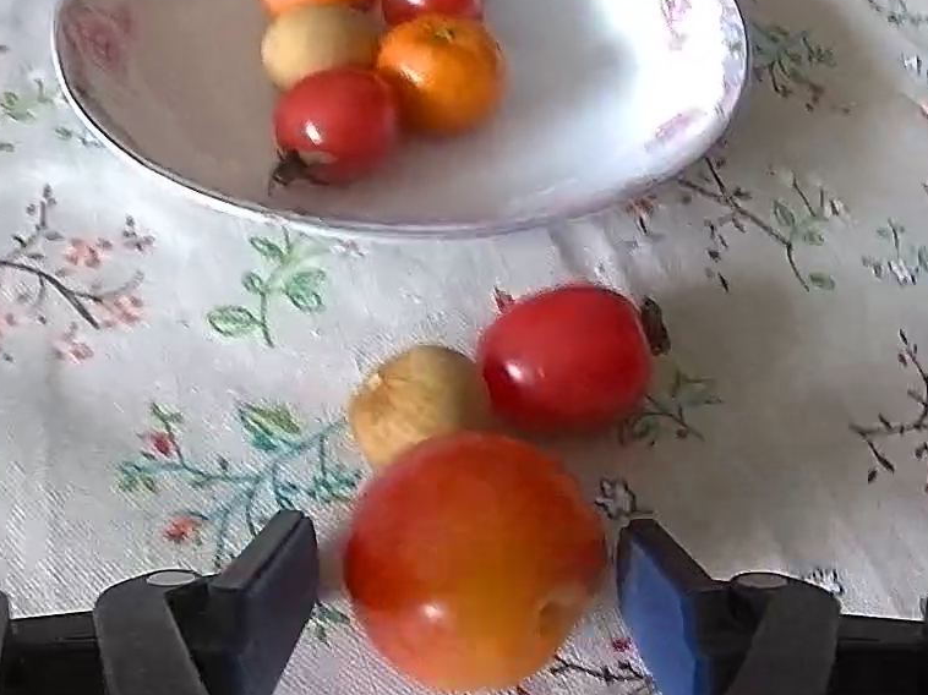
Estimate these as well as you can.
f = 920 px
Q: If this image were projected onto a thin screen and watched from in front of the screen, would the tan longan appear to the left or right of the red tomato at <562, 360>?
A: left
Q: After rotating the image 180 degrees, would the tan longan be shown higher than the large red-orange fruit at <476, 561>?
A: no
Q: To drag a cursor across this photo from the tan longan to the red tomato at <562, 360>, which way would you move the mouse, right or left?
A: right
